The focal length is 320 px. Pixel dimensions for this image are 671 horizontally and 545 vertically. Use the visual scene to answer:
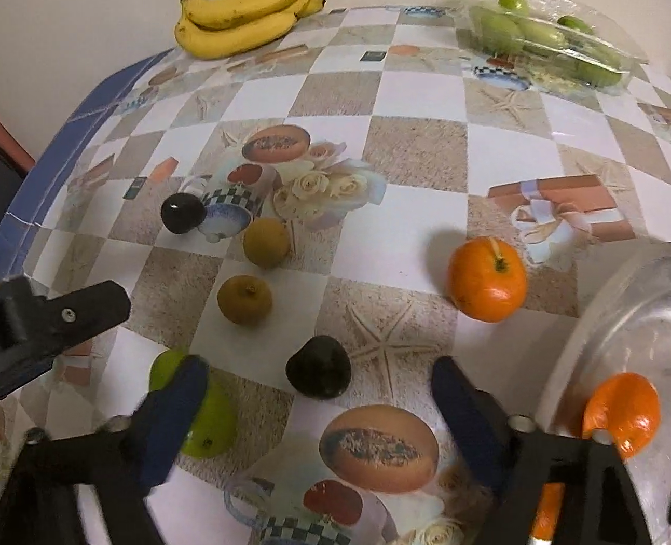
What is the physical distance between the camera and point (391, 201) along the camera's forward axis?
0.566ft

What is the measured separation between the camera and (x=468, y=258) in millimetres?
123

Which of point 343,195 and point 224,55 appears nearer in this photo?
point 343,195

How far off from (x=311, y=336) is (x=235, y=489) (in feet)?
0.29

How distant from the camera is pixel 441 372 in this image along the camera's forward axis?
9.5 centimetres

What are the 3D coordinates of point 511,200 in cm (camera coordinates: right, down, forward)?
(10.0, -4.0, 15.7)

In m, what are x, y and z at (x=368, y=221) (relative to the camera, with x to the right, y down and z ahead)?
(0.018, -0.028, 0.171)

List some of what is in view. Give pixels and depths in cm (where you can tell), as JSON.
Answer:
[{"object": "green mango", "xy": [209, 418], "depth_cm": 11.6}, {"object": "dark plum", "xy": [183, 213], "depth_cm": 17.9}, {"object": "orange", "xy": [487, 279], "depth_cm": 11.7}, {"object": "metal bowl", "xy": [650, 311]}, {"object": "dark avocado", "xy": [319, 367], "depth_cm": 12.4}]

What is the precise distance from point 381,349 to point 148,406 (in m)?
0.10

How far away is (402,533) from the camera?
0.10 m

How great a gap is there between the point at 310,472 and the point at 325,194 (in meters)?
0.15

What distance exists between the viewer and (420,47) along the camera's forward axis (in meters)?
0.24

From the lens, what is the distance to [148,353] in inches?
6.46

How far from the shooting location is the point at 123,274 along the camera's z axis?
196 millimetres

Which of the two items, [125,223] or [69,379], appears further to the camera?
[125,223]

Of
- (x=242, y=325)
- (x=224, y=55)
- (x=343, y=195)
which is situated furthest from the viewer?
(x=224, y=55)

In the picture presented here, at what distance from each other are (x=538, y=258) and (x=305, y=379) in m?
0.13

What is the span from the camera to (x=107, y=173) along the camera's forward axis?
0.856 feet
